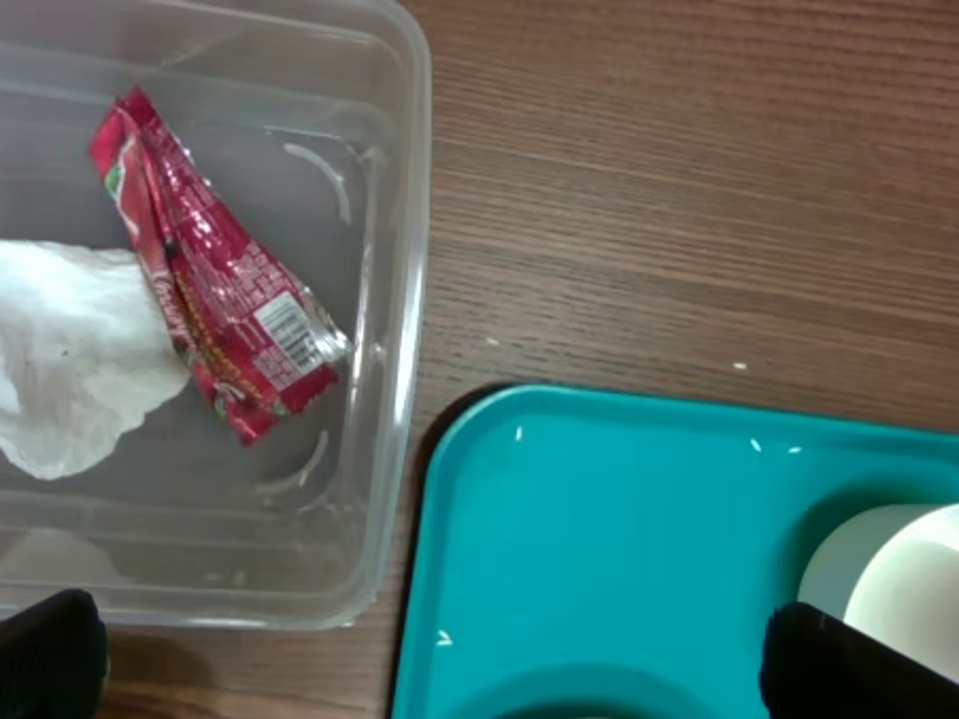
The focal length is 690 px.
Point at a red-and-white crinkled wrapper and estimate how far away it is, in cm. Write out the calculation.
Position in the image: (260, 343)
Edge pixels: (94, 138), (306, 404)
Size in pixels = sqrt((306 - 94)^2 + (404 - 138)^2) = 340 px
Physical size: about 13.3 cm
Distance = focal length * physical size / size in pixels = 690 * 13.3 / 340 = 27.0 cm
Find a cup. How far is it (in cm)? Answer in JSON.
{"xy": [947, 577], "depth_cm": 28.2}
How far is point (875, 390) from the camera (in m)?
0.336
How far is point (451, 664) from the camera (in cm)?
31.2
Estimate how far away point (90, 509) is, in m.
0.290
